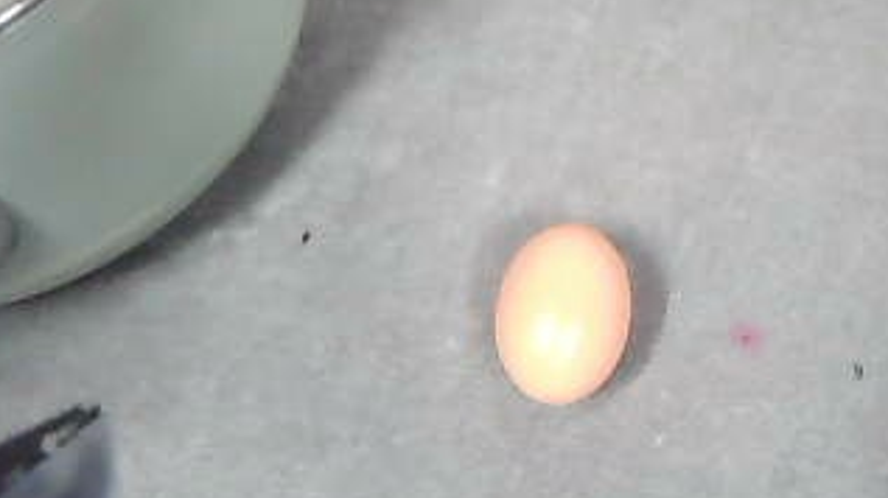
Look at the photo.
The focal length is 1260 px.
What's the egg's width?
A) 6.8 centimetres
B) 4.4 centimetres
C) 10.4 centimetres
B
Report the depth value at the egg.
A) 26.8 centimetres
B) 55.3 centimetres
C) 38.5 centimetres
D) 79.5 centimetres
C
